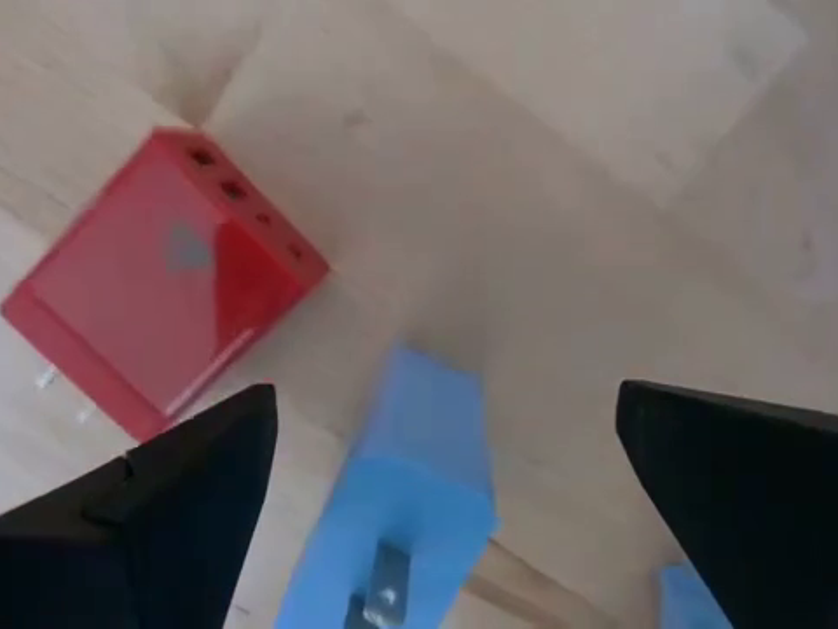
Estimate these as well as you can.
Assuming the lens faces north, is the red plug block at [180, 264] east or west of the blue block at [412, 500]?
west
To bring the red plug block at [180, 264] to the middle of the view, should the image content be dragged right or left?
right
